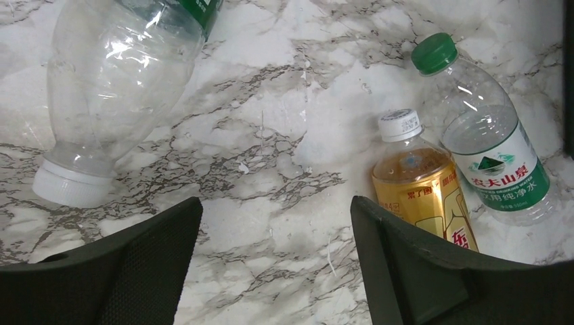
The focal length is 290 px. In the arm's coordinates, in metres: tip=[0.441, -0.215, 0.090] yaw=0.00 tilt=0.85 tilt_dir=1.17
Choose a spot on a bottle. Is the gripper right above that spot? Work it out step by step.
Bottle: pixel (415, 179)
Going straight down, the gripper lands at: (236, 180)
Gap right in the picture ~ 0.120 m
Gap up in the picture ~ 0.001 m
Picture right, in the arm's axes = (cos(yaw), sin(yaw)) = (cos(0.00), sin(0.00)) = (1.000, 0.000)
Picture up, in the arm's axes = (-sin(yaw), cos(yaw)) = (0.000, 1.000)
Move = gap right * picture right + gap up * picture up = 0.120 * (1.000, 0.000) + 0.001 * (0.000, 1.000) = (0.120, 0.001) m
Goal = tip + move = (0.441, -0.215) + (0.120, 0.001) = (0.561, -0.214) m
Length of the move = sqrt(0.120**2 + 0.001**2) = 0.120 m
Lined up (within 0.02 m)? 0.120 >= 0.02, so no
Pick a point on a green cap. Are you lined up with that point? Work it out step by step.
Green cap: pixel (435, 53)
Going straight down, the gripper lands at: (236, 180)
Gap right in the picture ~ 0.149 m
Gap up in the picture ~ 0.097 m
Picture right, in the arm's axes = (cos(yaw), sin(yaw)) = (cos(0.00), sin(0.00)) = (1.000, 0.000)
Picture up, in the arm's axes = (-sin(yaw), cos(yaw)) = (0.000, 1.000)
Move = gap right * picture right + gap up * picture up = 0.149 * (1.000, 0.000) + 0.097 * (0.000, 1.000) = (0.149, 0.097) m
Goal = tip + move = (0.441, -0.215) + (0.149, 0.097) = (0.590, -0.118) m
Length of the move = sqrt(0.149**2 + 0.097**2) = 0.178 m
Lined up (within 0.02 m)? 0.178 >= 0.02, so no
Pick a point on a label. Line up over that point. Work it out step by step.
Label: pixel (503, 170)
Going straight down, the gripper lands at: (236, 180)
Gap right in the picture ~ 0.227 m
Gap up in the picture ~ 0.002 m
Picture right, in the arm's axes = (cos(yaw), sin(yaw)) = (cos(0.00), sin(0.00)) = (1.000, 0.000)
Picture up, in the arm's axes = (-sin(yaw), cos(yaw)) = (0.000, 1.000)
Move = gap right * picture right + gap up * picture up = 0.227 * (1.000, 0.000) + 0.002 * (0.000, 1.000) = (0.227, 0.002) m
Goal = tip + move = (0.441, -0.215) + (0.227, 0.002) = (0.668, -0.213) m
Length of the move = sqrt(0.227**2 + 0.002**2) = 0.227 m
Lined up to begin with (within 0.02 m)? 0.227 >= 0.02, so no
